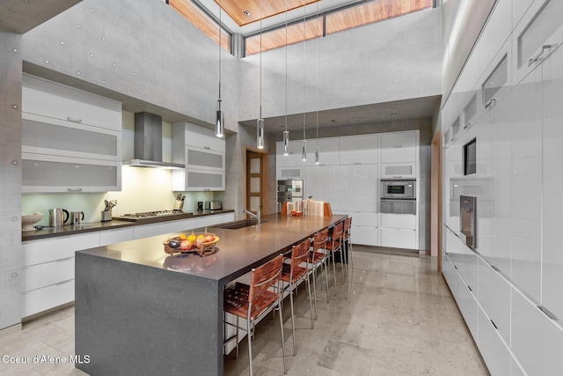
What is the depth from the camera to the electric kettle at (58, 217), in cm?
315.4
